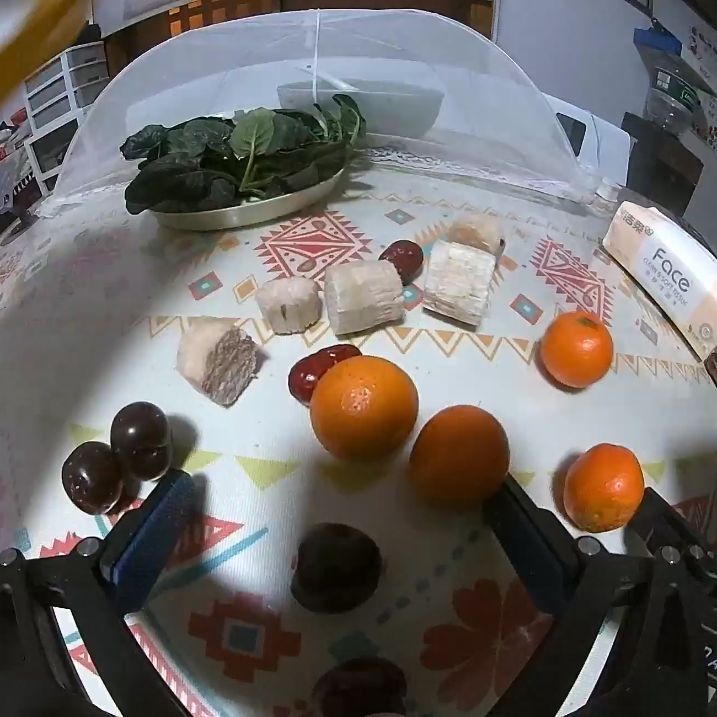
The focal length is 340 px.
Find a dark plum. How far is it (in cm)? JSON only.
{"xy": [141, 427], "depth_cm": 9.6}
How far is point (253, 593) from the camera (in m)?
0.09
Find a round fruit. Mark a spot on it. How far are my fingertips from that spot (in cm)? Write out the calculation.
Where the fingertips would meet: pixel (338, 462), depth ≈ 13.1 cm
Round fruit: pixel (364, 401), depth ≈ 9.5 cm
Forward = object depth - fingertip depth = 9.5 - 13.1 = -3.6 cm
Right of the fingertips ≈ 0.7 cm
Down from the fingertips ≈ -2.7 cm
Straight-line distance = sqrt(forward^2 + right^2 + down^2) = sqrt((-3.6)^2 + 0.7^2 + (-2.7)^2) = 4.6 cm
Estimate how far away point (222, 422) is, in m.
0.13
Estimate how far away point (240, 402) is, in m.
0.13
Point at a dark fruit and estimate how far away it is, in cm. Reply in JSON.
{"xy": [337, 573], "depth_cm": 7.5}
